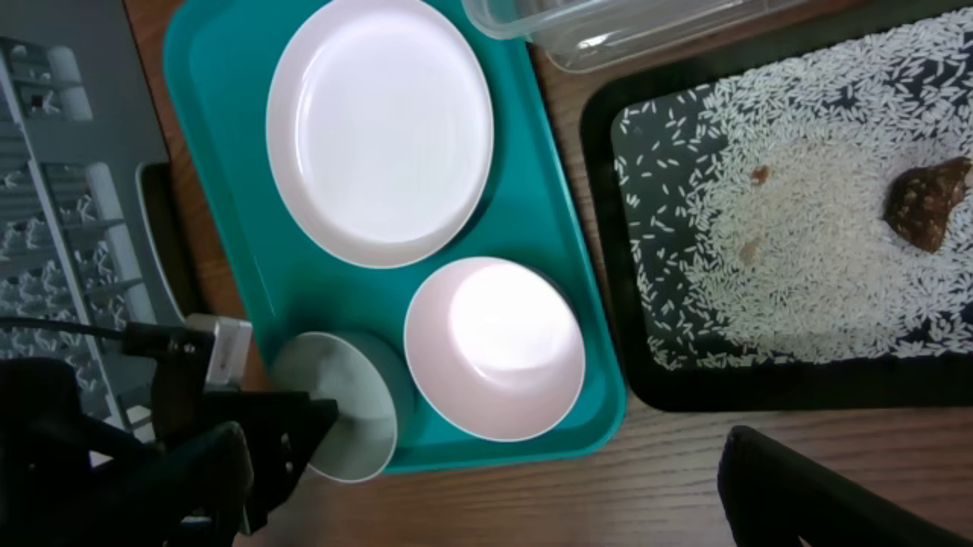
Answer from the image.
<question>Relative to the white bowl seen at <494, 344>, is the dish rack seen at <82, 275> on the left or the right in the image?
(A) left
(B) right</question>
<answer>A</answer>
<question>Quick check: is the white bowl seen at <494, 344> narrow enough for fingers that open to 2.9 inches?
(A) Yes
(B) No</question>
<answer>B</answer>
